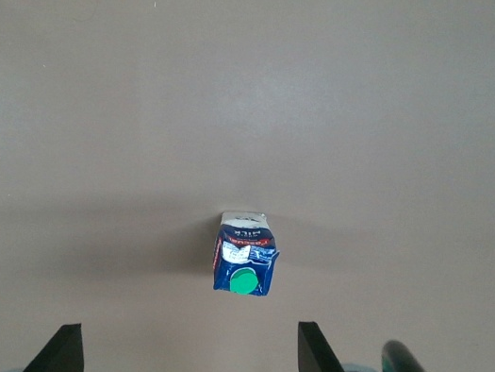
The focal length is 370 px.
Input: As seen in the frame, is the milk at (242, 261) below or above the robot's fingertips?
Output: above
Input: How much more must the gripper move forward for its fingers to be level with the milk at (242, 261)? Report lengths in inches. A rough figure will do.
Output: 10
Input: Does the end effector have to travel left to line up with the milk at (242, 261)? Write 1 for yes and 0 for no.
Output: 0
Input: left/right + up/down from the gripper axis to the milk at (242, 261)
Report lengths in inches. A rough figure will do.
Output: right: 2, down: 2
